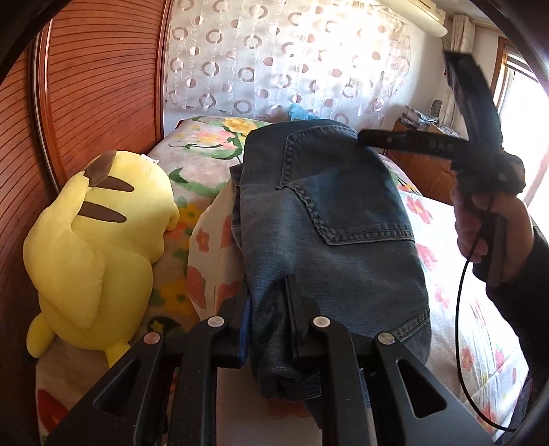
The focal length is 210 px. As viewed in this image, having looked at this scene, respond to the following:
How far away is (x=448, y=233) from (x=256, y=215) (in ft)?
1.191

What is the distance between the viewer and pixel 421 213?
303 mm

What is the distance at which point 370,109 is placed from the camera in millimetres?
1603

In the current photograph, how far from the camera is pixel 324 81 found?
1.476 meters

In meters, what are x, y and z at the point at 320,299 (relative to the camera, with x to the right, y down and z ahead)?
(0.031, 0.040, 0.119)

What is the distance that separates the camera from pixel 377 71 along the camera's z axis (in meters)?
1.318

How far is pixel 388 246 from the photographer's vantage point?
0.148 metres

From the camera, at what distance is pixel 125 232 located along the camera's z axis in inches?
12.54

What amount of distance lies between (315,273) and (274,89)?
187.7cm

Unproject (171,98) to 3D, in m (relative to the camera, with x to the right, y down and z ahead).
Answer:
(-0.885, -1.191, 1.497)

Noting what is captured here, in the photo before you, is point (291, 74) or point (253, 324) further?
point (291, 74)

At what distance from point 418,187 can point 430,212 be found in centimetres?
156.1

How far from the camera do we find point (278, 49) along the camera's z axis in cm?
126.0

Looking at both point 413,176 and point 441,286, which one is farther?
point 413,176

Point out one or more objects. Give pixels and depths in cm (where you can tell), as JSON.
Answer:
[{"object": "blue jeans", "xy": [329, 220], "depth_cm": 15.7}, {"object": "patterned curtain", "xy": [275, 58], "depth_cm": 132.5}, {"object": "yellow plush toy", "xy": [93, 240], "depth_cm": 24.3}, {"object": "wooden slatted panel", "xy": [86, 86]}]

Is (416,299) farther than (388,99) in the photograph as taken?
No

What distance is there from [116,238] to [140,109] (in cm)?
69.2

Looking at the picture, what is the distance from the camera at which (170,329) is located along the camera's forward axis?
32.5cm
